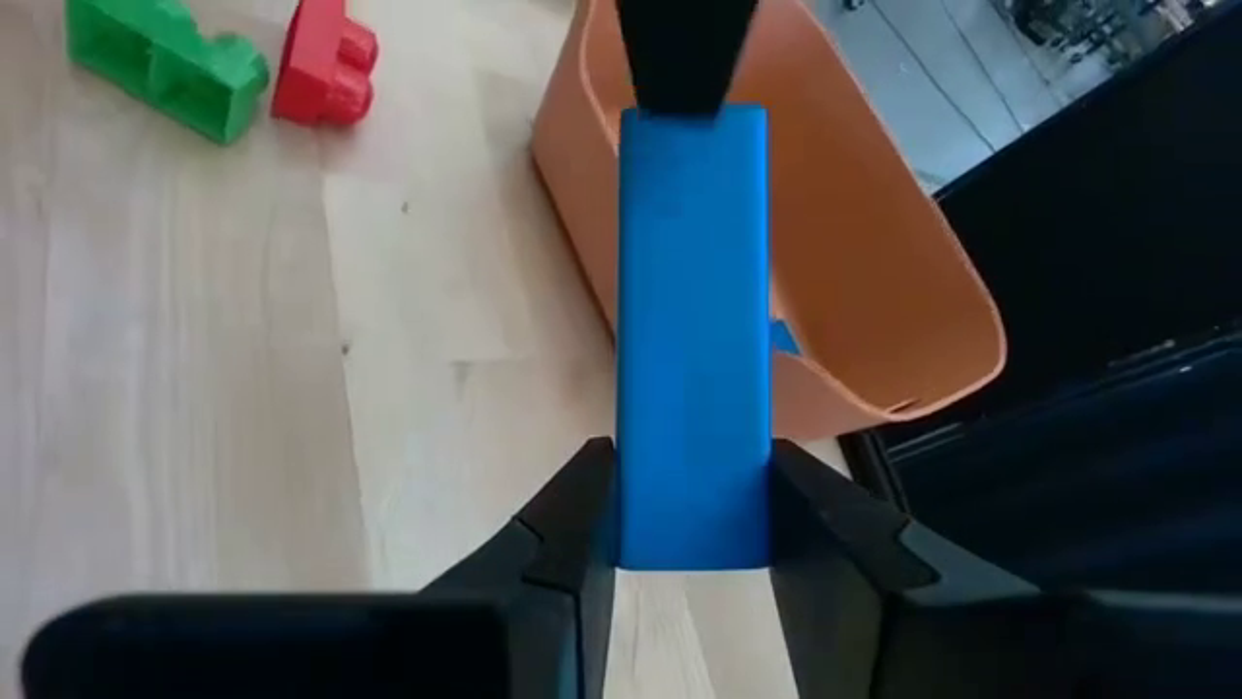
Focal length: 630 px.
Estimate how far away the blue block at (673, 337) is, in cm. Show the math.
Actual size: about 2.4 cm
Edges: (618, 337), (769, 337)
Size in pixels = 769 - 618 = 151 px
Distance from the camera = focal length * actual size / size in pixels = 630 * 2.4 / 151 = 10.0 cm
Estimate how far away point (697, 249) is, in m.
0.10
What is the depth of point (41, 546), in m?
0.19
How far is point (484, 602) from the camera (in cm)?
3.6
